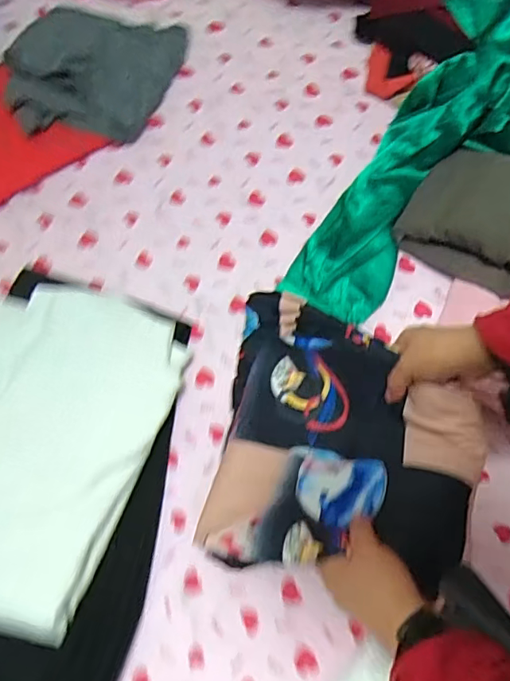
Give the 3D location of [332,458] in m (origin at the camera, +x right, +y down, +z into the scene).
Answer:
(0.077, 0.117, 0.508)

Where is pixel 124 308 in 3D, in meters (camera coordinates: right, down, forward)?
(-0.154, -0.038, 0.598)

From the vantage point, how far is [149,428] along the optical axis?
0.553 m

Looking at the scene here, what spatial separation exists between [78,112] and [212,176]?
195 mm

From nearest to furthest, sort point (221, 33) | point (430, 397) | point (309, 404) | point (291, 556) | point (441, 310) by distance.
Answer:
point (291, 556) → point (430, 397) → point (309, 404) → point (441, 310) → point (221, 33)

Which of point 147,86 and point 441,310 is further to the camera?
point 147,86

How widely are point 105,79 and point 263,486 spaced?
55.8cm

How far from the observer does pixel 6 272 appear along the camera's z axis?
636 mm

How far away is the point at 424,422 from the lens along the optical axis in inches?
19.93

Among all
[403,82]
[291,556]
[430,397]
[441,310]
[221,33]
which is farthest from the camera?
[221,33]

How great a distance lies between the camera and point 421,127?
2.038 ft

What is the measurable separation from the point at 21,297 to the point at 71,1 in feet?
1.559

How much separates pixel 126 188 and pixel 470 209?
17.01 inches

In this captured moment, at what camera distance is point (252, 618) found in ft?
1.712

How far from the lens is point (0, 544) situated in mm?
497

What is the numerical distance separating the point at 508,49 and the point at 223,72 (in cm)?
37.3

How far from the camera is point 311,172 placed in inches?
26.58

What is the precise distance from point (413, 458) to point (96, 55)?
2.117ft

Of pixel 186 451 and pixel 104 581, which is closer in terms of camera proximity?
pixel 104 581

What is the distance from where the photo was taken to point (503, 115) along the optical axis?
0.581m

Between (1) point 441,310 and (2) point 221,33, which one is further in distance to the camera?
(2) point 221,33

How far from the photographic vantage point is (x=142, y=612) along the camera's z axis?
517 mm

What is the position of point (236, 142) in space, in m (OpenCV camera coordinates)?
(-0.025, -0.270, 0.683)
